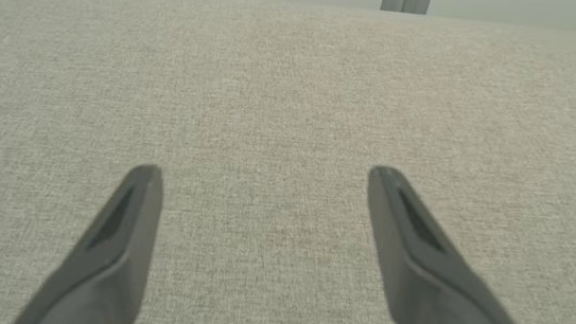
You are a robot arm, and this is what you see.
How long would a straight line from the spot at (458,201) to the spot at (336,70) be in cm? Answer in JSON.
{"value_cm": 12.8}

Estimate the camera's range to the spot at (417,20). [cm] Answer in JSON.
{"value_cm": 45.5}

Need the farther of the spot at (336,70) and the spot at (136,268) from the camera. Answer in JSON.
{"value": "spot at (336,70)"}

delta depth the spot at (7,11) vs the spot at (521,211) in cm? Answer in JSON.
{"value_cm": 12.5}

